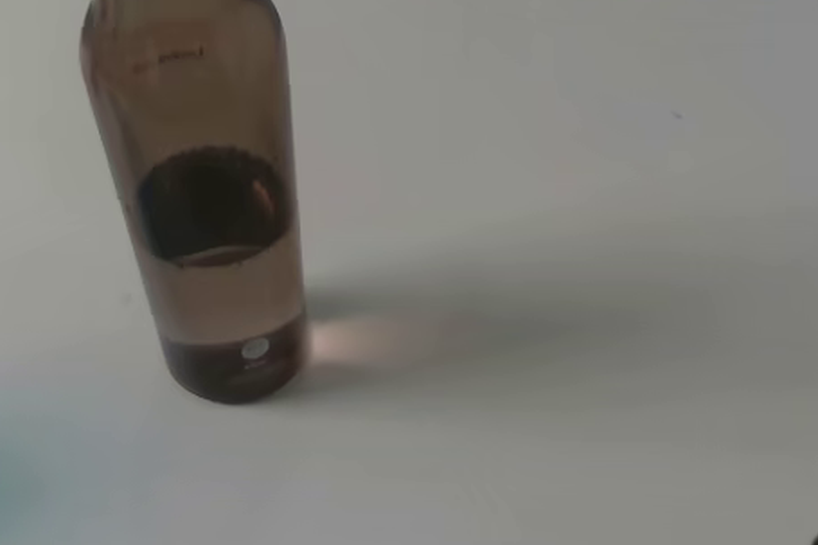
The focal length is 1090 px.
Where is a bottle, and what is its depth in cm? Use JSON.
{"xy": [193, 141], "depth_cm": 33.9}
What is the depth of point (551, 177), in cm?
53.1
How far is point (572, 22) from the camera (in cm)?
60.4
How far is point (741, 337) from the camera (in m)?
0.471
